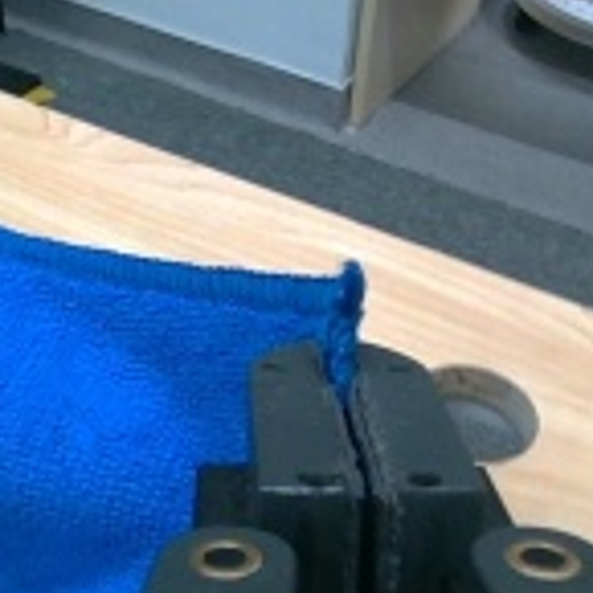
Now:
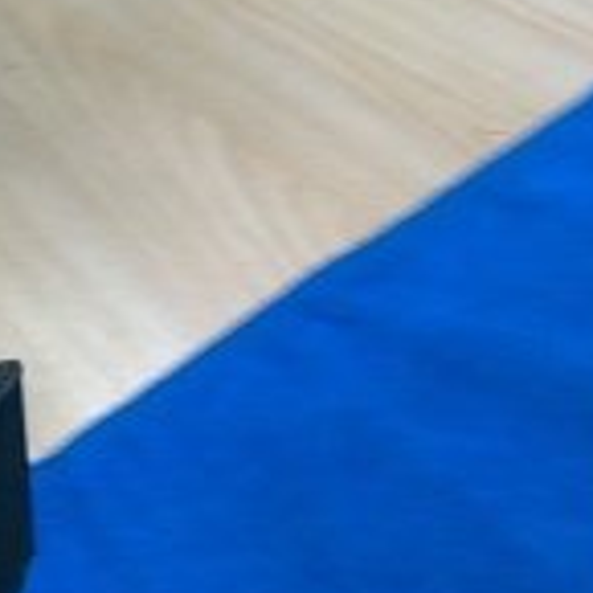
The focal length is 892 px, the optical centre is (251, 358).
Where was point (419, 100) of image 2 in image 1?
out of view
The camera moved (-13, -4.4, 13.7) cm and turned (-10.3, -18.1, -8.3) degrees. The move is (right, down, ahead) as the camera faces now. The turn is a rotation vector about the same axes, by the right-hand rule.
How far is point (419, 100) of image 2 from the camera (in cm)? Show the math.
Match in image 1: out of view, so can't triangulate
Depth: about 26.7 cm
